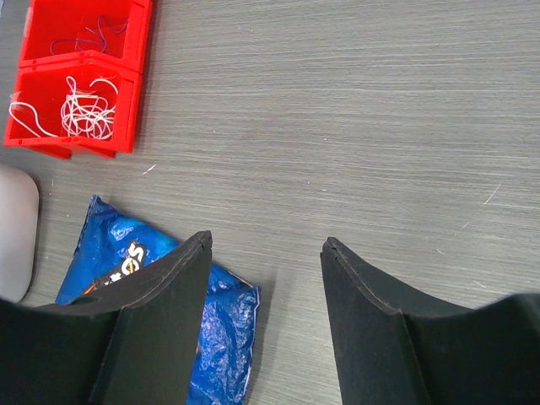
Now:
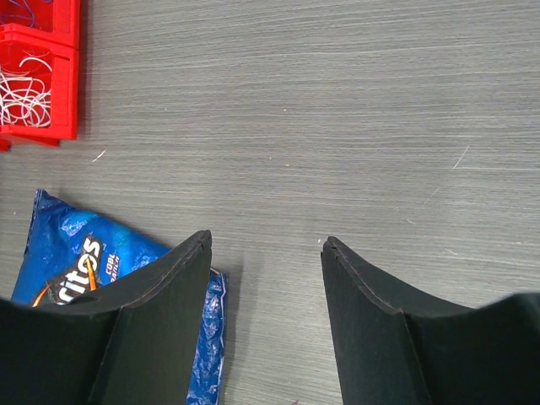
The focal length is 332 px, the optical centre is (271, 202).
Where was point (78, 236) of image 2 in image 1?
[124, 241]
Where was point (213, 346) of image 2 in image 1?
[242, 355]
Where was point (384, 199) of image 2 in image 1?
[415, 228]
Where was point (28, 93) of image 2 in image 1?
[93, 109]
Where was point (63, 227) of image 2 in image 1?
[112, 231]
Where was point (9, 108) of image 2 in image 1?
[78, 122]
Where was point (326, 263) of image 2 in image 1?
on the gripper
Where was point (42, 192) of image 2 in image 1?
[97, 198]
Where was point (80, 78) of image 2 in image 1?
[139, 99]
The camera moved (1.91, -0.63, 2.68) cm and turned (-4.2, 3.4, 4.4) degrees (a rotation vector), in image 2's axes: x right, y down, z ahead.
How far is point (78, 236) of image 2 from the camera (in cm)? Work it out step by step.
Match in image 1: (124, 241)
Lens distortion: small
Corrected for the turn = (124, 241) rotated by (4.2, -3.4, -4.4) degrees = (104, 229)
Disparity in x = 104 - 78 = 26 px
Pixels from centre = 104 - 271 = -167 px
Depth = (focal length * move right - pixels from centre * move ahead) / disparity = (332 * 1.91 - (-167) * 2.68) / 26 = (634.12 - (-447.56)) / 26 = 1081.68 / 26 = 41.6 cm
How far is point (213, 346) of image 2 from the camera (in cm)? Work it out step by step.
Match in image 1: (242, 355)
Lens distortion: small
Corrected for the turn = (242, 355) rotated by (4.2, -3.4, -4.4) degrees = (234, 330)
Disparity in x = 234 - 213 = 21 px
Pixels from centre = 234 - 271 = -37 px
Depth = (focal length * move right - pixels from centre * move ahead) / disparity = (332 * 1.91 - (-37) * 2.68) / 21 = (634.12 - (-99.16)) / 21 = 733.28 / 21 = 34.9 cm
